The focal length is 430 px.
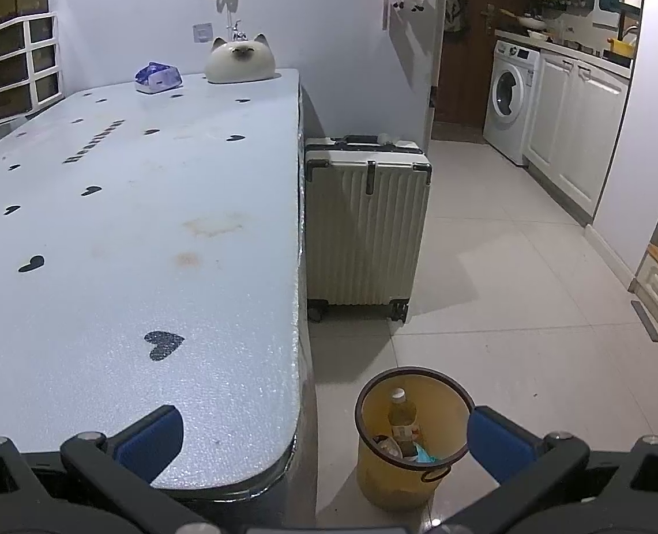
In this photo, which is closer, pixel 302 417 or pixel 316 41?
pixel 302 417

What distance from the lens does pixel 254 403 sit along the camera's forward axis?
221mm

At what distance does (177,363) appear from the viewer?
243 mm

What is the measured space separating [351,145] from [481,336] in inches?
29.09

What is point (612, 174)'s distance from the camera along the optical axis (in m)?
1.718

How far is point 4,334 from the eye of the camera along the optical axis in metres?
0.253

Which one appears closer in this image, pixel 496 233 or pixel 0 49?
pixel 0 49

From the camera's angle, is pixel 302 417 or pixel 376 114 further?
pixel 376 114

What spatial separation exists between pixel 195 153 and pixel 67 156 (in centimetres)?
24.1

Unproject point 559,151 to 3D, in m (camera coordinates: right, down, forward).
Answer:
(1.333, -0.700, 2.192)

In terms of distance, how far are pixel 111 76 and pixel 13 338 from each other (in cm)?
115.3

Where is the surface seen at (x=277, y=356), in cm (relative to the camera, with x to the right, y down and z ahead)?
(-3.1, 5.3, 25.0)

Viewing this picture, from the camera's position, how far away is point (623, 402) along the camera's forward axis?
1.100 meters

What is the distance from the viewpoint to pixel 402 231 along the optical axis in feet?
4.025

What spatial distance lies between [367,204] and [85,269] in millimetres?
919

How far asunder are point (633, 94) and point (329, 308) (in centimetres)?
166.8

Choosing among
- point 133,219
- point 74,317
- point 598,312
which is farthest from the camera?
point 598,312

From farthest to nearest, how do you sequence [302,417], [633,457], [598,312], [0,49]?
[598,312] → [0,49] → [302,417] → [633,457]

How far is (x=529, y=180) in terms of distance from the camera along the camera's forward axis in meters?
2.550

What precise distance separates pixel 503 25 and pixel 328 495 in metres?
3.371

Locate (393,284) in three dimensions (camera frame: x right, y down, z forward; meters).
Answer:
(0.200, 0.053, 1.338)

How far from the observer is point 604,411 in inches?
42.46

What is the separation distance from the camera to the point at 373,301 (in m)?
1.370
